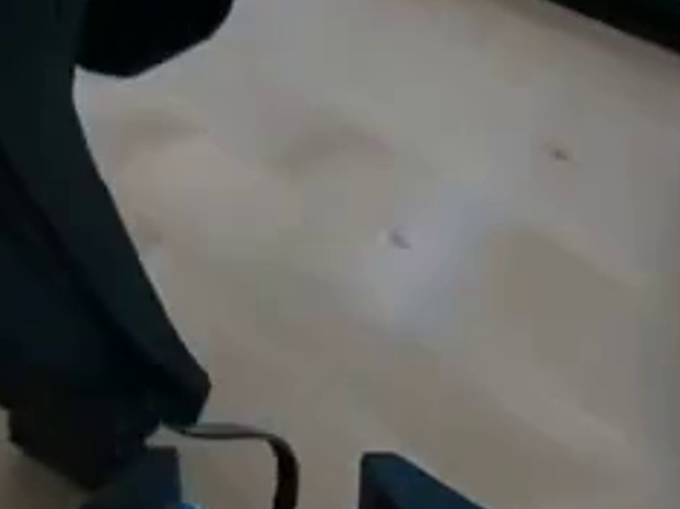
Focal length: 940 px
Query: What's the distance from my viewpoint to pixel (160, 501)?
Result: 8.8 cm.
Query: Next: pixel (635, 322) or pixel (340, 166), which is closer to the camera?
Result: Pixel (635, 322).
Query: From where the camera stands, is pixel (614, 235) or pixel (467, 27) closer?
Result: Pixel (614, 235).
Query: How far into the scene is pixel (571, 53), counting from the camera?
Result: 40.0 cm.
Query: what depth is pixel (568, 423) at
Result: 24.0 cm.
